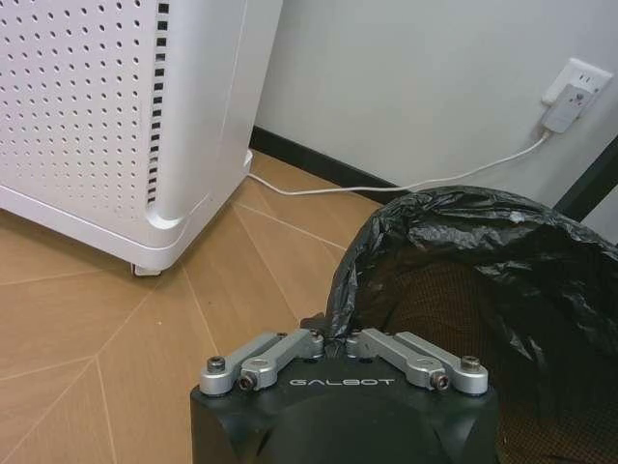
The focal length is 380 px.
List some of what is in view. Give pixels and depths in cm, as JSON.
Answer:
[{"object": "bin", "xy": [463, 291], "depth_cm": 27.0}]

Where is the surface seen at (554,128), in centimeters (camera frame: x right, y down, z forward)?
(47.6, -21.4, 73.3)

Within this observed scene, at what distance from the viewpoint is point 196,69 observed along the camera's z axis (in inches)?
14.46

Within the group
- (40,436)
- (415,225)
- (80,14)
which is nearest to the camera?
(415,225)

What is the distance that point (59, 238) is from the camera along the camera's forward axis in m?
0.575

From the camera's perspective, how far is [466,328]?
0.926 ft

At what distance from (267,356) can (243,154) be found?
565 mm

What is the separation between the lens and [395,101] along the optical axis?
817 millimetres

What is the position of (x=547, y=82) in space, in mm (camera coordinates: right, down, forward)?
(455, -298, 723)

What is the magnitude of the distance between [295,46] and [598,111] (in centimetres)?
61.5

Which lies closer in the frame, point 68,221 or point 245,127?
point 68,221

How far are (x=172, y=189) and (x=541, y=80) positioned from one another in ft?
2.333

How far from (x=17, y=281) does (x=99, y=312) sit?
11.6cm

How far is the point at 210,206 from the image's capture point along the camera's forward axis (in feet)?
1.952

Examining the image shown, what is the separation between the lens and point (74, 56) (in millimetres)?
360

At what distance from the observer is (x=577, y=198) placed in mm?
696

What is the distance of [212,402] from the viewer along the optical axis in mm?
143

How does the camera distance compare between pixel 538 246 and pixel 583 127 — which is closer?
pixel 538 246
